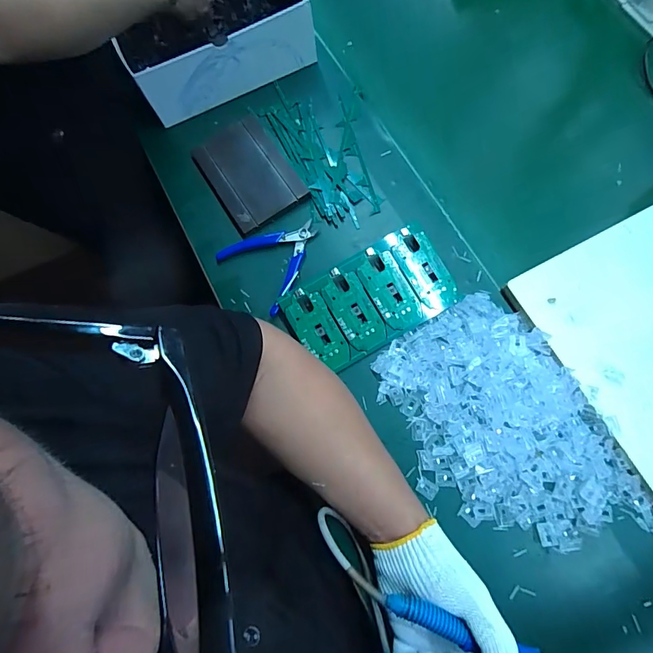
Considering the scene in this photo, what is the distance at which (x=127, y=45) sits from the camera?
1.803 feet

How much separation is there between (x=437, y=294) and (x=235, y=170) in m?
0.29

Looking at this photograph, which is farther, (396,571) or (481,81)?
(481,81)

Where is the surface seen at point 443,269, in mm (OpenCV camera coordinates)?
(135, -65, 482)

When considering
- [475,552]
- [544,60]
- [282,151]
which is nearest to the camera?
[475,552]

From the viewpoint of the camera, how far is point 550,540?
409mm

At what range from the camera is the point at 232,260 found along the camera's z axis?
0.51 m

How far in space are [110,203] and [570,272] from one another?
1.739 feet

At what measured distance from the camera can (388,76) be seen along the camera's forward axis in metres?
0.72

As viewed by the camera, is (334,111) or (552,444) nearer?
(552,444)

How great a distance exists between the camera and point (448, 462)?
17.09 inches

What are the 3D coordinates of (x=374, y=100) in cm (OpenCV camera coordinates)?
(8.4, -39.8, 73.5)

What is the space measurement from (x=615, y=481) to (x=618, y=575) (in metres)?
0.09

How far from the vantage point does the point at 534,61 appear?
0.69m

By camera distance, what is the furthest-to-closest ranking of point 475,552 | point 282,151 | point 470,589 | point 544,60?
point 544,60, point 282,151, point 475,552, point 470,589

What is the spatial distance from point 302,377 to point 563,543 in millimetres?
303

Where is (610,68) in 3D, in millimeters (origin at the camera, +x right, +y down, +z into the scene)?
(449, -408, 661)

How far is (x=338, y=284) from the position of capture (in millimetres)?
491

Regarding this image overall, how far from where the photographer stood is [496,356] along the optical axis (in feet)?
1.46

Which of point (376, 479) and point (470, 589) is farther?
point (376, 479)

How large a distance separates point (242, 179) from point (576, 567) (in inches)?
21.77

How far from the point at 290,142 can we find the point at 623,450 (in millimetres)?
516

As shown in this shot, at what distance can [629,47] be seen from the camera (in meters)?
0.63
